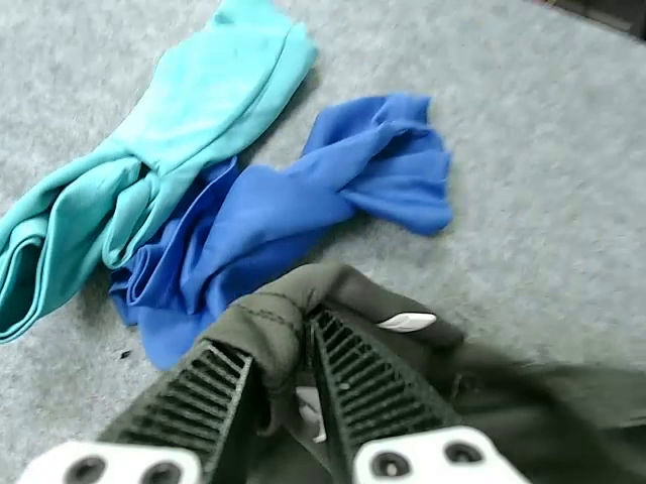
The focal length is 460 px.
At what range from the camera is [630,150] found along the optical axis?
0.32 metres

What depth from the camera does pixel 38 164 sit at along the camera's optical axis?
327mm

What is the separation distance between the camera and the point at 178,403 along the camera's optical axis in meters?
0.09

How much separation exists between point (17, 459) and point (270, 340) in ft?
0.81

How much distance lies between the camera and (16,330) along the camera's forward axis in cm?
24.0

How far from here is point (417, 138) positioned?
0.907 ft

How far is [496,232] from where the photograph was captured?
0.31 meters

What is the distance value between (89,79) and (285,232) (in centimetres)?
22.0

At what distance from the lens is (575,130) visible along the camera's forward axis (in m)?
0.33

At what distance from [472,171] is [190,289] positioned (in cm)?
20.7

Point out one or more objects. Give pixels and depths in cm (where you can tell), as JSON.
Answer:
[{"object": "teal shirt", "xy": [171, 150], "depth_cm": 27.6}, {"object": "crumpled blue shirt", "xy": [302, 201], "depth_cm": 24.9}, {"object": "dark olive shirt", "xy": [545, 403]}]

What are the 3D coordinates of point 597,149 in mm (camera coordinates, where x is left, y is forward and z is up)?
(-201, 323, 60)

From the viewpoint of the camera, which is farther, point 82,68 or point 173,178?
point 82,68

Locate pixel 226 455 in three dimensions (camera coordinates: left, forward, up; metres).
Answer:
(0.015, 0.082, -0.039)

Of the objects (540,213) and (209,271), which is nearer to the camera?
(209,271)

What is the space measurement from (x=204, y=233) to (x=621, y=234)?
0.881ft

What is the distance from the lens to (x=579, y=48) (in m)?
0.35
